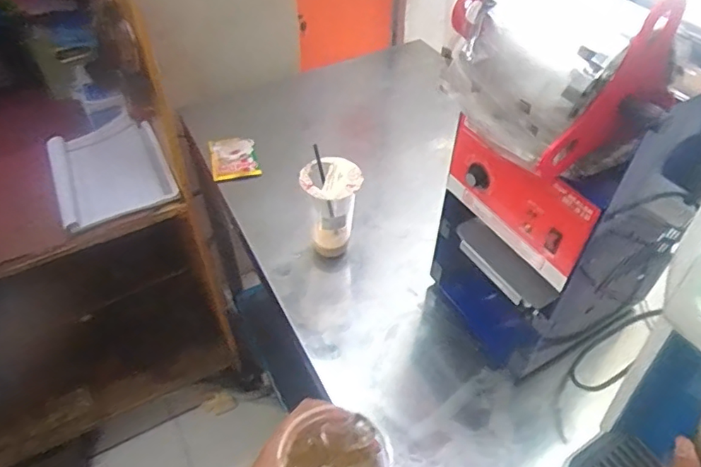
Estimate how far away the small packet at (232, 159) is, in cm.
103.4
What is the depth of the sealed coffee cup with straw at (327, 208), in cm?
84.3
